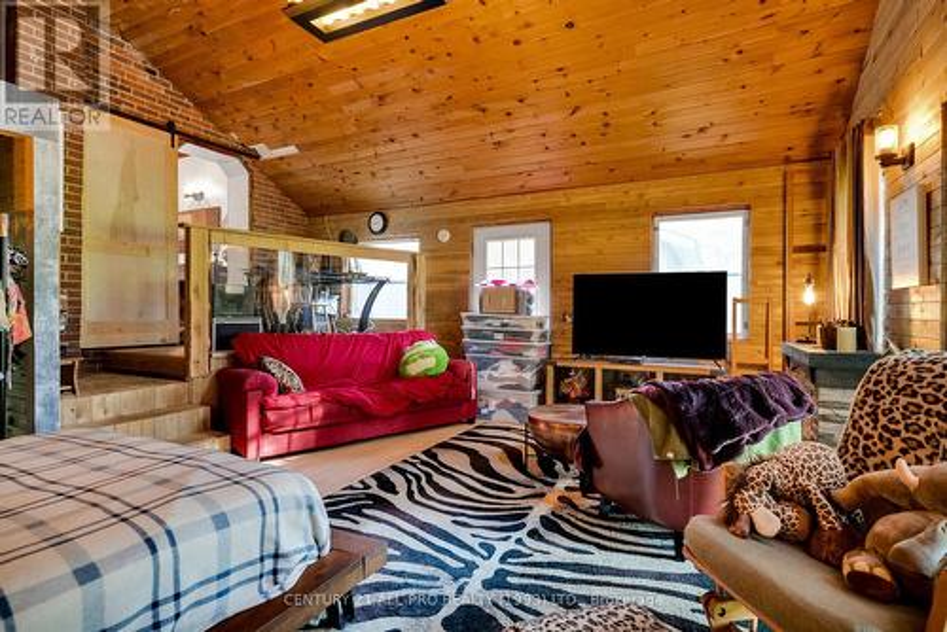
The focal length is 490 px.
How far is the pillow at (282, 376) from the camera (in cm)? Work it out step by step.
Opposite edges: (264, 355), (297, 393)
Real span ≈ 38.0 cm
Span in the image = sqrt((297 - 264)^2 + (393 - 355)^2) = 50 px
Distance from the camera = focal length * real span / span in the image = 490 * 38.0 / 50 = 372.4 cm
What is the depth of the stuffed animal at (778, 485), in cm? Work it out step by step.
Opposite edges: (726, 486), (843, 486)
Real span ≈ 34.9 cm
Span in the image = 843 - 726 = 117 px
Distance from the camera = focal length * real span / span in the image = 490 * 34.9 / 117 = 146.2 cm
